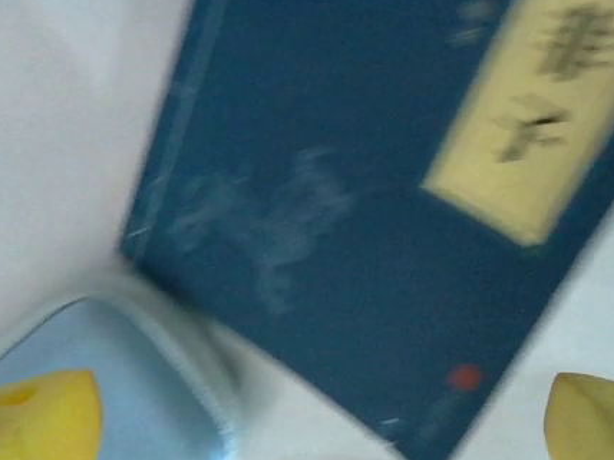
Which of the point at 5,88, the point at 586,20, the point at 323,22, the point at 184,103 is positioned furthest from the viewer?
the point at 5,88

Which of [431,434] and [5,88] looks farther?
[5,88]

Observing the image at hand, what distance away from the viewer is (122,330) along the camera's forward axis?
17.5 cm

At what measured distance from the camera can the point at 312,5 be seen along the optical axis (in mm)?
147

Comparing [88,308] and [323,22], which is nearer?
[323,22]

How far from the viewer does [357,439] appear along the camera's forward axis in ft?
0.624

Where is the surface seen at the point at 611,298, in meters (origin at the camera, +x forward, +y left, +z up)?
(0.148, -0.081, -0.018)

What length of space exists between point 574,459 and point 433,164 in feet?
0.256

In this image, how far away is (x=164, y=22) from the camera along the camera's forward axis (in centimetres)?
17.6

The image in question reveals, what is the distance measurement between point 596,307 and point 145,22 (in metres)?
0.160

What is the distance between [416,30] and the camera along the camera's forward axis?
138 millimetres

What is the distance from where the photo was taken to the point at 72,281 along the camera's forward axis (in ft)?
0.726

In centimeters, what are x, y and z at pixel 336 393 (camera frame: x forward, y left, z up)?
(17.3, -0.9, -4.9)

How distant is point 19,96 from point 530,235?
18.4 cm

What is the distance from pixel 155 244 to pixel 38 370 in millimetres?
55

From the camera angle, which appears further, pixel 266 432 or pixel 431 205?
pixel 266 432

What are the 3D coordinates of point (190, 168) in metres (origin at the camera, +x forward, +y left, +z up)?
(0.178, 0.037, 0.020)

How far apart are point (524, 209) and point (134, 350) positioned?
0.120 meters

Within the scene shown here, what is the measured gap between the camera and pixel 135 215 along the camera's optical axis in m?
0.194

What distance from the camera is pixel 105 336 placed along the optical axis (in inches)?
6.86

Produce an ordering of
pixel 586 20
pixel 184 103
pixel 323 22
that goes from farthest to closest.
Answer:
pixel 184 103 > pixel 323 22 > pixel 586 20

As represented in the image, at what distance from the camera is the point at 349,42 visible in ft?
0.478
